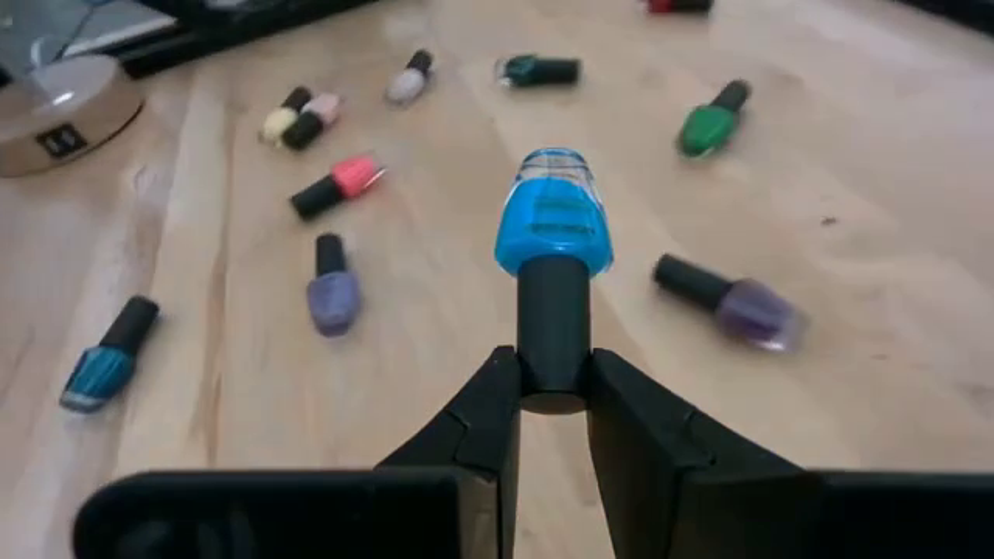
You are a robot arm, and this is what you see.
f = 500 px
Operator: State whether the blue nail polish bottle at 101,374 lies to the right or left of the pale lilac nail polish bottle at 757,317 as seen in the image.
Robot: left
Operator: Is the blue nail polish bottle at 101,374 less than 0.9cm in width?
Robot: no
